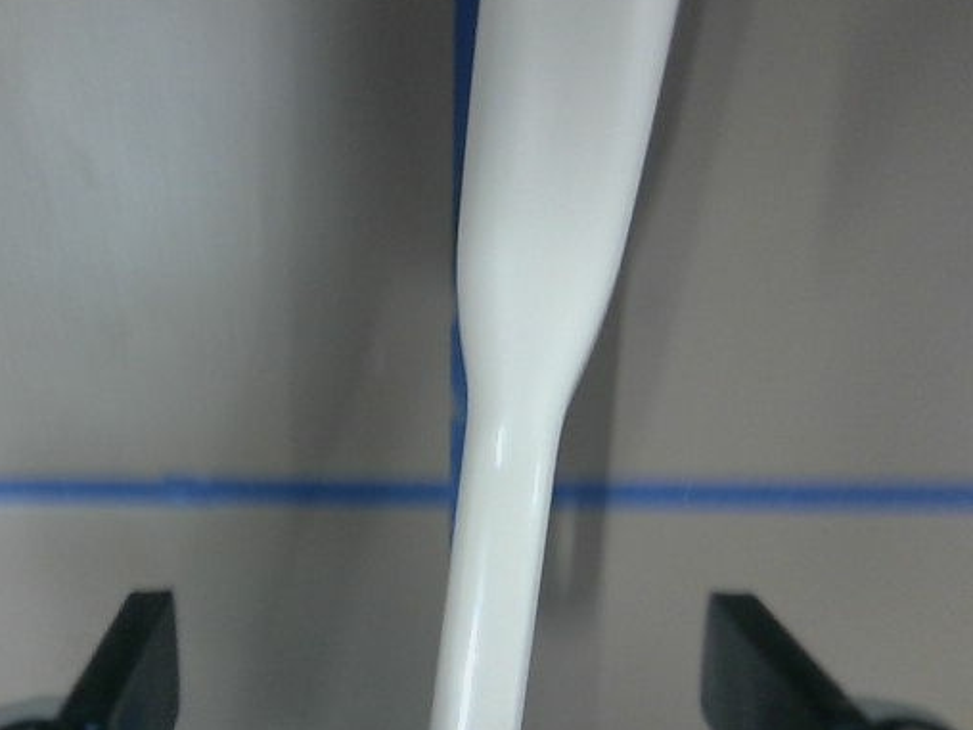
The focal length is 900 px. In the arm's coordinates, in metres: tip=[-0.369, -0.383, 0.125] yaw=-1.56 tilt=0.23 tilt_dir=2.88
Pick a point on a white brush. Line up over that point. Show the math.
White brush: at (575, 12)
Where the gripper would land: (447, 353)
Error right in the picture ≈ 0.025 m
Error up in the picture ≈ 0.097 m
Picture right, in the arm's axes = (cos(yaw), sin(yaw)) = (cos(-1.56), sin(-1.56)) = (0.011, -1.000)
Picture up, in the arm's axes = (-sin(yaw), cos(yaw)) = (1.000, 0.011)
Move = error right × picture right + error up × picture up = 0.025 × (0.011, -1.000) + 0.097 × (1.000, 0.011) = (0.097, -0.024) m
Target = tip + move = (-0.369, -0.383) + (0.097, -0.024) = (-0.272, -0.407) m
Length of the move = √(0.097² + (-0.024)²) = 0.100 m
Lined up before the move (within 0.02 m)? 0.100 ≥ 0.02, so no
